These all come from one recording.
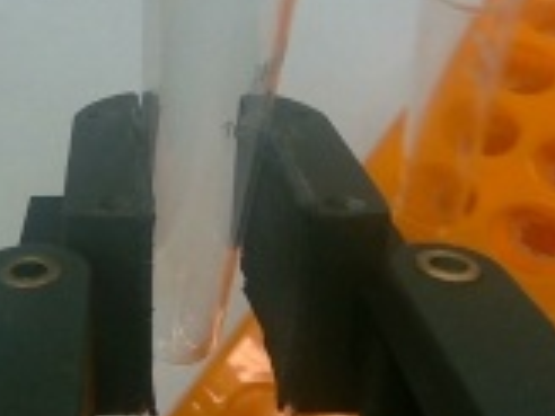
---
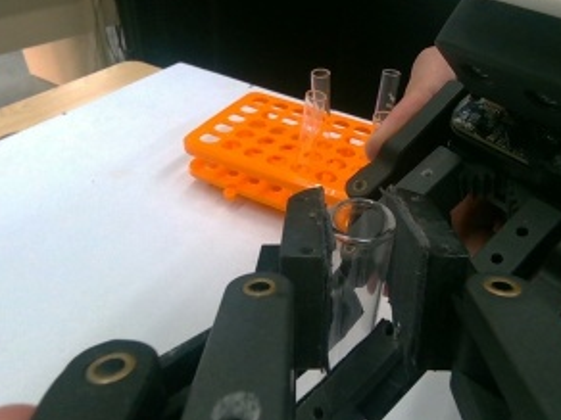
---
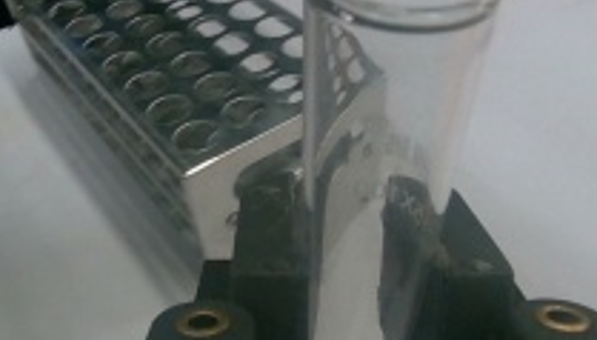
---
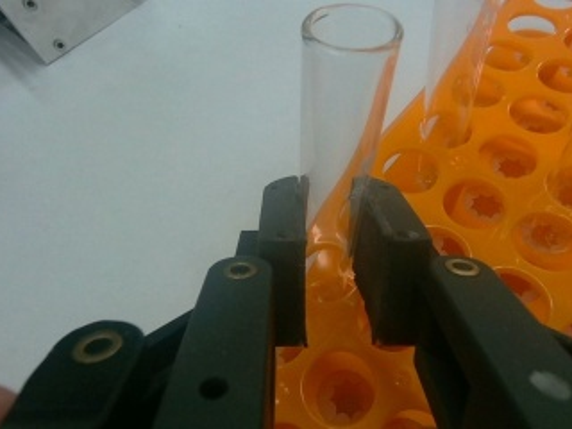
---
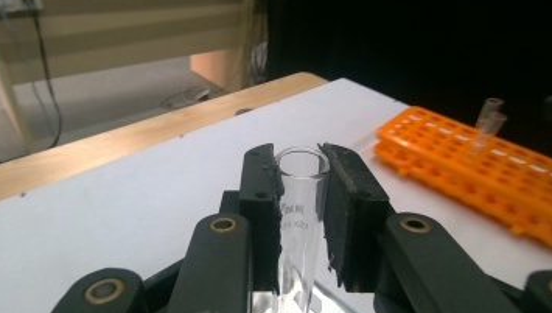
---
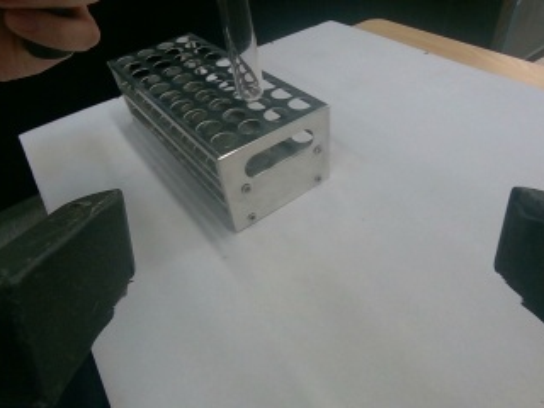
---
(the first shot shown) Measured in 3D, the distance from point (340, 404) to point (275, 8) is 4.5 centimetres.
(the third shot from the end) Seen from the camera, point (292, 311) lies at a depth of 8.2 centimetres.
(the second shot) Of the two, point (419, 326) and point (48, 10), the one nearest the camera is point (419, 326).
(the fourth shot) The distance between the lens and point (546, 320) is 9.8 centimetres.
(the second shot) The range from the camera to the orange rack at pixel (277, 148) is 36.1 centimetres.
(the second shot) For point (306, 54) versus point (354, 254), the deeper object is point (306, 54).
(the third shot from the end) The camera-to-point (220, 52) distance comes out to 26.1 centimetres.
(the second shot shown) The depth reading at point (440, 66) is 15.2 centimetres.
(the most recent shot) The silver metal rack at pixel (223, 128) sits 27.5 centimetres from the camera.
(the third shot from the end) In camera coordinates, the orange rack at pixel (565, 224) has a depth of 11.0 centimetres.
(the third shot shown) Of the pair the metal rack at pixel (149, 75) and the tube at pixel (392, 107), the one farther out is the metal rack.
